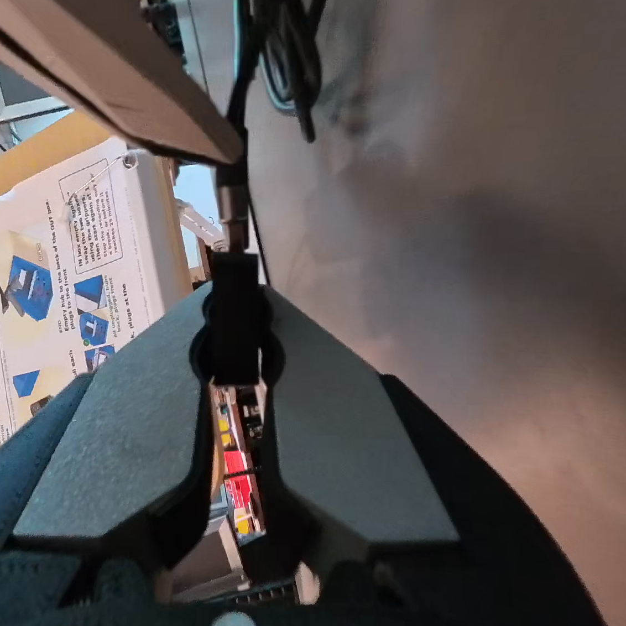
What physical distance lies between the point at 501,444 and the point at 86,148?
1.200 ft

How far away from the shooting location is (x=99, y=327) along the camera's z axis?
0.336m

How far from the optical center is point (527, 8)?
0.088 m

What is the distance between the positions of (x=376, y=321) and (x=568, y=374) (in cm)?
8.7

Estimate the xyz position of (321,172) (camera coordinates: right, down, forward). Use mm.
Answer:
(1, -62, 204)

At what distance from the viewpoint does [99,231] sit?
0.338 metres

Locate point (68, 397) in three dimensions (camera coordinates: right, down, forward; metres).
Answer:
(-0.049, 0.017, 0.081)

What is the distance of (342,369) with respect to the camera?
0.099 m

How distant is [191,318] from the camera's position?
4.29 inches

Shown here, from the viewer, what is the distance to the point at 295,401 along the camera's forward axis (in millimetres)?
88

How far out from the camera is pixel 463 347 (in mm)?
127

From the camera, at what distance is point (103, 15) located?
81mm

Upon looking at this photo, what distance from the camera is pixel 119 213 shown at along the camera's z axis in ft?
1.086

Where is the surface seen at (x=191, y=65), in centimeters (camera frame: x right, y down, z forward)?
(-16.7, -32.6, 58.3)
